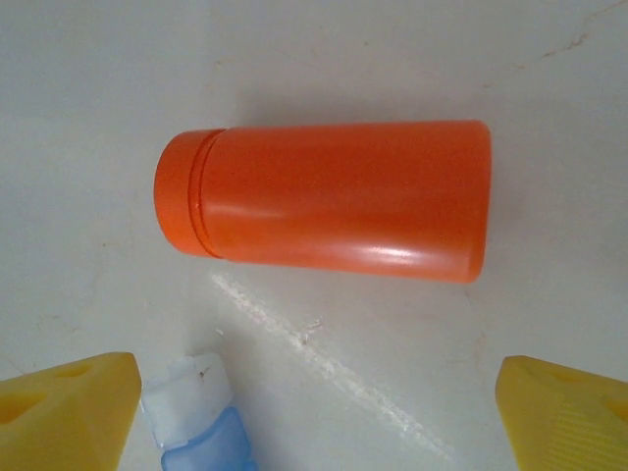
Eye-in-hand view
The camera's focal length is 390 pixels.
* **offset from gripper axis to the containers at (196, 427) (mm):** left by 52; down by 76
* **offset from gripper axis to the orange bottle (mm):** right by 2; up by 30
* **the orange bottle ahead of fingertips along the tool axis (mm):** 37
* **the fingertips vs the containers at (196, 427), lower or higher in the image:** higher
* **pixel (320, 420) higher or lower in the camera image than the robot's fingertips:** lower
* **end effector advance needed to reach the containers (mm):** 41
